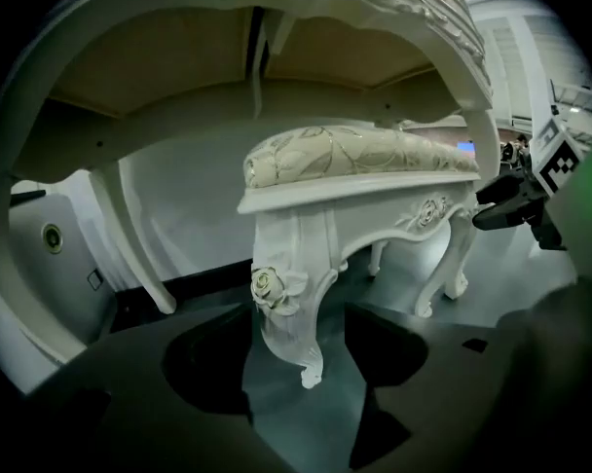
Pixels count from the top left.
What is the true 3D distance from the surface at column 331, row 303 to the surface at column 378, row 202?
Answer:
Estimated: 428 millimetres.
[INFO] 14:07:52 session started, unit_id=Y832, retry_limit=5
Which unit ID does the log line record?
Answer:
The log line records the unit ID Y832.
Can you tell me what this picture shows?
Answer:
A wide-angle view from a gripper shows an ornate white stool with a patterned cream top and carved legs, beside a larger curved white piece of furniture, with another dark gripper at the right.
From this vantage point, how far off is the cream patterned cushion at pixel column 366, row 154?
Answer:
Maybe 76 millimetres.
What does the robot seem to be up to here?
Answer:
Possibly moving a stool
